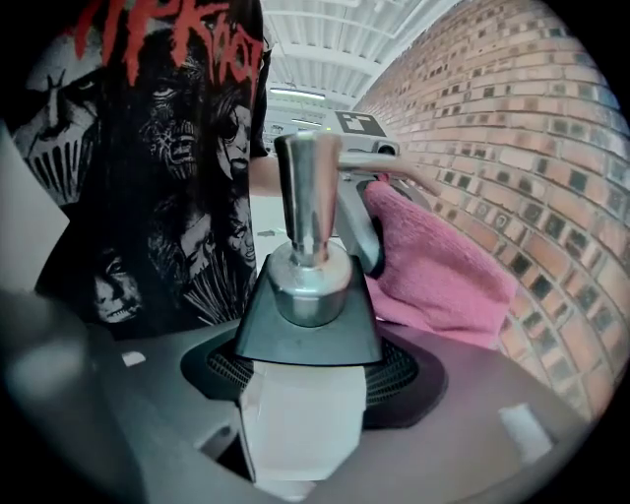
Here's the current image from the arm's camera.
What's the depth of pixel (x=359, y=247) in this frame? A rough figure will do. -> 9cm
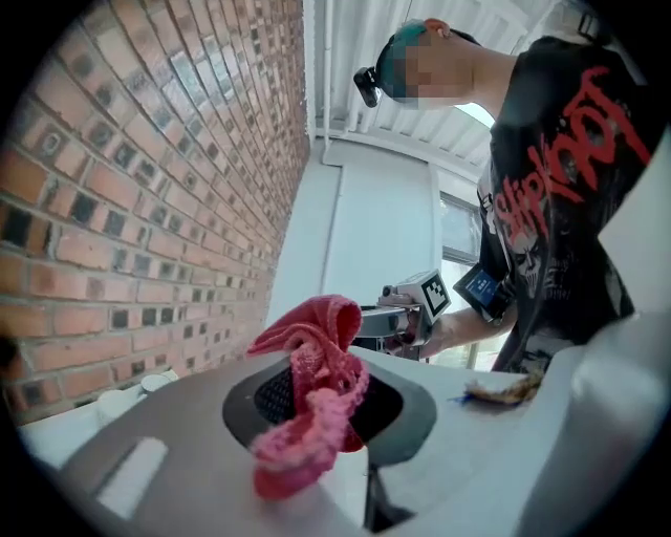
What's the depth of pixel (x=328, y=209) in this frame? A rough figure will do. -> 135cm
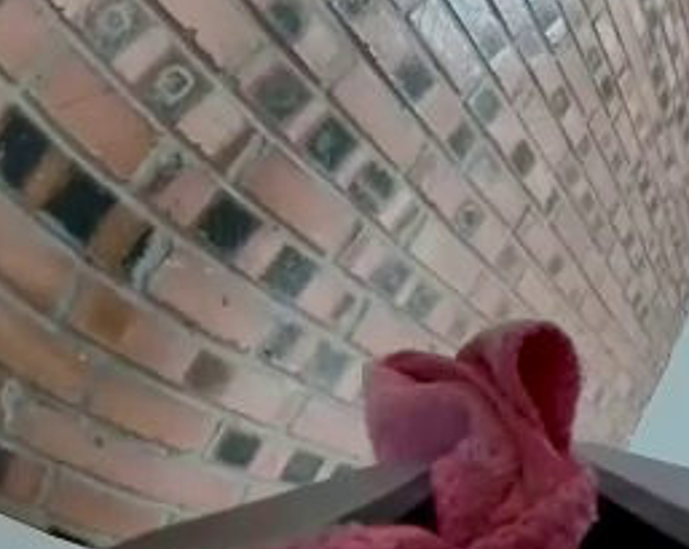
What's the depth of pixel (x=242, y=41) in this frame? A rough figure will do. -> 37cm
